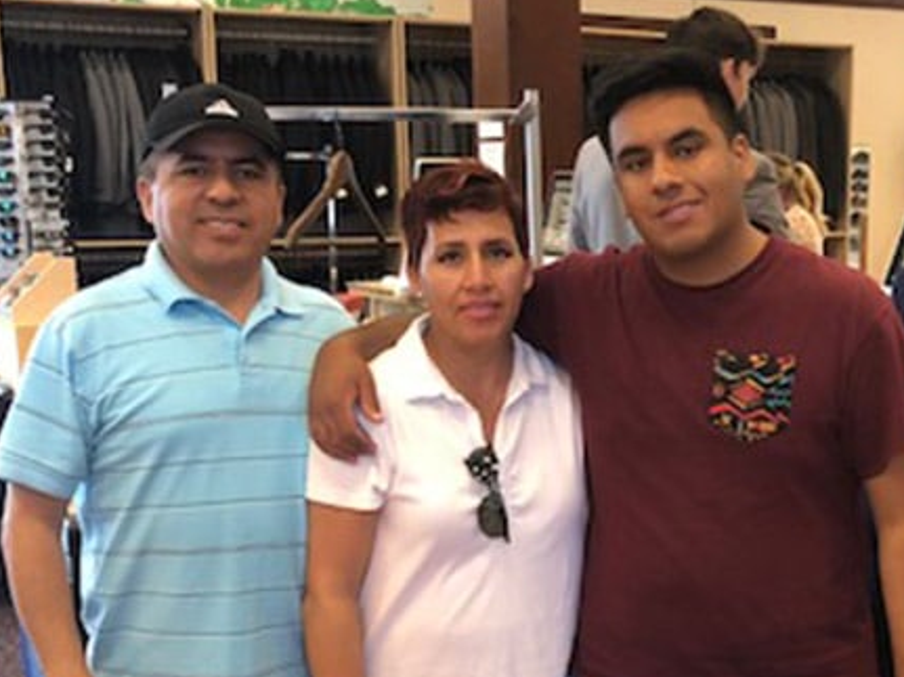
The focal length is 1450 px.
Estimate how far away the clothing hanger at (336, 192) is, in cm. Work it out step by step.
Edges: (336, 122), (336, 237)
Physical size: about 33.1 cm
Size in the image = 237 - 122 = 115 px
Distance = focal length * physical size / size in the image = 1450 * 33.1 / 115 = 417.3 cm
